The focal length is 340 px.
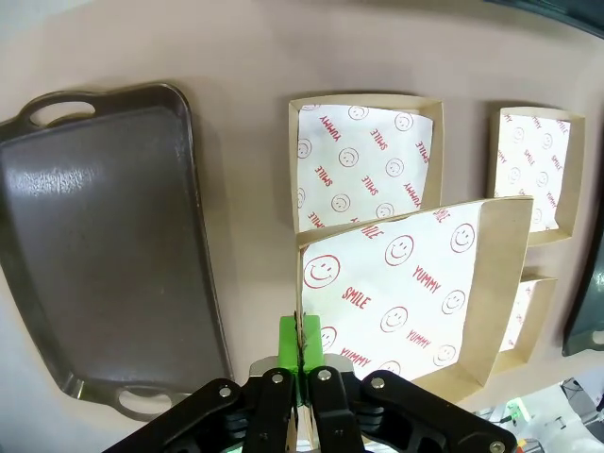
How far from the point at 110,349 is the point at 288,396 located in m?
0.384

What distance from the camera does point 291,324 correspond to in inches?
5.17

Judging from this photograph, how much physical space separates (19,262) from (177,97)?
0.302 metres

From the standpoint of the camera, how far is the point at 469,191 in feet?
1.048

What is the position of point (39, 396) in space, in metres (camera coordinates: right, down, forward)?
(-0.466, 0.295, 0.423)

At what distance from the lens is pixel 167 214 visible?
31.3 centimetres

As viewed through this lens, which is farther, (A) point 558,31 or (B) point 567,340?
(B) point 567,340

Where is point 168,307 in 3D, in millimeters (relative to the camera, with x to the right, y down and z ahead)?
(-146, 84, 350)

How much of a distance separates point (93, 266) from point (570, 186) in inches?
22.02

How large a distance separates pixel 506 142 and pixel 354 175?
16.4cm

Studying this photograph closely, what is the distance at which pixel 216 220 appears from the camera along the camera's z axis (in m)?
0.321

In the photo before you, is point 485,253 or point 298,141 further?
point 298,141

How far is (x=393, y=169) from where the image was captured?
1.012 ft

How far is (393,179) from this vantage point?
1.023 feet

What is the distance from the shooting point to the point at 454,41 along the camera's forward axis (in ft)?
0.870

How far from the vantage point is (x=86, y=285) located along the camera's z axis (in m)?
0.337

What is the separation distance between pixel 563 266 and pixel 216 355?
0.464 m

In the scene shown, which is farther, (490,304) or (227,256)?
(227,256)

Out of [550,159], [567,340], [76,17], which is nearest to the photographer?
[76,17]

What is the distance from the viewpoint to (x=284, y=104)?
28.5cm

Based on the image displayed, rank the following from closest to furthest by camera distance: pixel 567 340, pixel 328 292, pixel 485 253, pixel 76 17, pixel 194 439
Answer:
pixel 194 439 < pixel 328 292 < pixel 485 253 < pixel 76 17 < pixel 567 340

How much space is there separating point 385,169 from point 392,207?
38 millimetres

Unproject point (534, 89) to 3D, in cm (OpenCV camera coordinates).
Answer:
(24.7, -15.0, 28.0)
